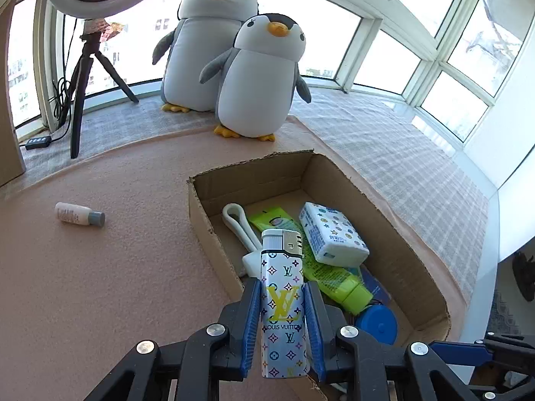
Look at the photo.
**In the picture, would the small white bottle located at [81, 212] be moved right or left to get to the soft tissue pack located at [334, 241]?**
right

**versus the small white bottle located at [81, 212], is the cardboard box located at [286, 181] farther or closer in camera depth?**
farther

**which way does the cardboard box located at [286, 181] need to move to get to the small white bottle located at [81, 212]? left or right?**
left

